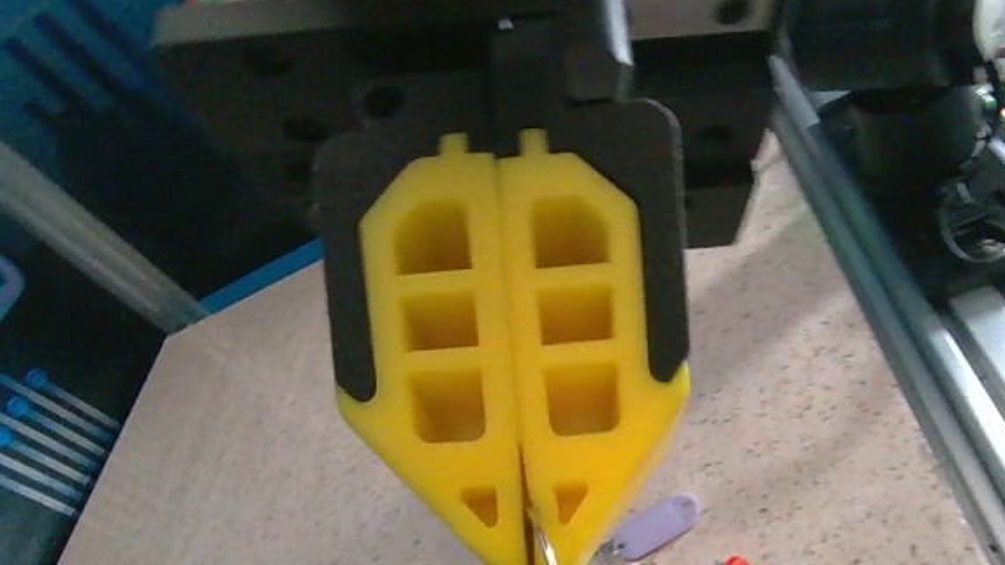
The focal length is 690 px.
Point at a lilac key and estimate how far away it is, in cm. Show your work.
Location: (653, 527)
Opposite edges: (613, 548), (697, 507)
Size in pixels = √((697 - 613)² + (548 - 507)²) = 93 px
Real size ≈ 4.8 cm
Depth = focal length · real size / size in pixels = 690 · 4.8 / 93 = 35.6 cm
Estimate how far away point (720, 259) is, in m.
0.45
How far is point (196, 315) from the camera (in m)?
0.84
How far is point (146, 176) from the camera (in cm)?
73.2
